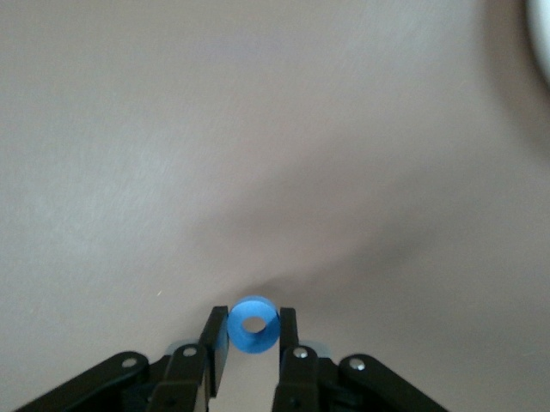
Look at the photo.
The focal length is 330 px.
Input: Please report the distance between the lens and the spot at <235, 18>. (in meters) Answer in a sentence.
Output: The spot at <235, 18> lies at roughly 0.194 meters from the camera.
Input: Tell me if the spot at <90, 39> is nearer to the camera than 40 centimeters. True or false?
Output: True.
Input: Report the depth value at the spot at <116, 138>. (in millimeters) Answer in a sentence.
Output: The camera is separated from the spot at <116, 138> by 191 millimeters.
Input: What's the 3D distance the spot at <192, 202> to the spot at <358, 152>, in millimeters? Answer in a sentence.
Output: The Euclidean distance from the spot at <192, 202> to the spot at <358, 152> measures 104 millimeters.
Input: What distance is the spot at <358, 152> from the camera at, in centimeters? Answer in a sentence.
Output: From where the picture was taken, the spot at <358, 152> is about 20.3 centimeters away.
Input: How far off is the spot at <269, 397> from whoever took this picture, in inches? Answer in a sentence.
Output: From the lens, the spot at <269, 397> is about 8.0 inches away.
